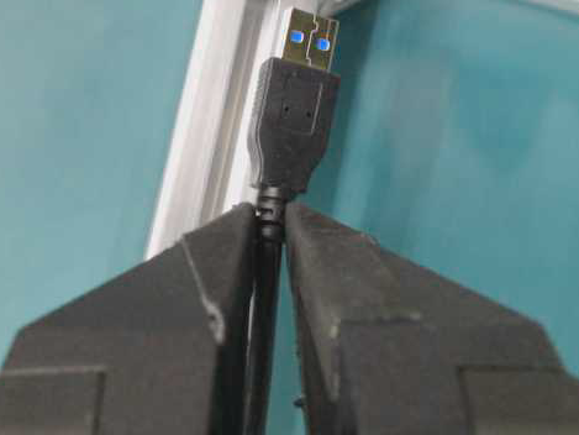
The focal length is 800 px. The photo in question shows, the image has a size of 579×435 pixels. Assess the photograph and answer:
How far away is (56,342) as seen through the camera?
0.275 feet

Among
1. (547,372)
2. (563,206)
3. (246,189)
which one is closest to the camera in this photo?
(547,372)

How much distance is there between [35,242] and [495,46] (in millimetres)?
149

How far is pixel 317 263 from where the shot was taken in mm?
116

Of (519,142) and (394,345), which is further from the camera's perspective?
(519,142)

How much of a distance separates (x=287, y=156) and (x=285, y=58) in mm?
20

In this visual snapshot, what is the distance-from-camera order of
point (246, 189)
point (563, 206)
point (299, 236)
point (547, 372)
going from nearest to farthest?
point (547, 372)
point (299, 236)
point (246, 189)
point (563, 206)

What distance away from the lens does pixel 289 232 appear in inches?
5.59

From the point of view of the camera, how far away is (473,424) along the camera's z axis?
7.8 cm

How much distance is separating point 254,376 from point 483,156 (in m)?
0.132

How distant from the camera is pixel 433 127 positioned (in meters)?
0.240

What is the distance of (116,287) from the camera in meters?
0.103

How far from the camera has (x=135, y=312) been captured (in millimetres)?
94

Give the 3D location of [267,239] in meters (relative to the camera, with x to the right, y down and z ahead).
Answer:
(-0.004, 0.004, 0.141)

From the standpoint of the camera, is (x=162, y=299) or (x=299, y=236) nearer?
(x=162, y=299)

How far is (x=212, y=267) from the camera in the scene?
113 mm

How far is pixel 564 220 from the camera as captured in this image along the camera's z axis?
0.801ft

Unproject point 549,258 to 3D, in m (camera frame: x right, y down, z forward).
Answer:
(0.077, 0.012, 0.241)

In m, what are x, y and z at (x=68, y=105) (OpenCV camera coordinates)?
(-0.061, -0.031, 0.218)

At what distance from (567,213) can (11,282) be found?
0.161 metres

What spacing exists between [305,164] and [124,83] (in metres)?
0.096

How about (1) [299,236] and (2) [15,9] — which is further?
(2) [15,9]

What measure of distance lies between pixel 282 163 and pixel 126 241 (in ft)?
0.282
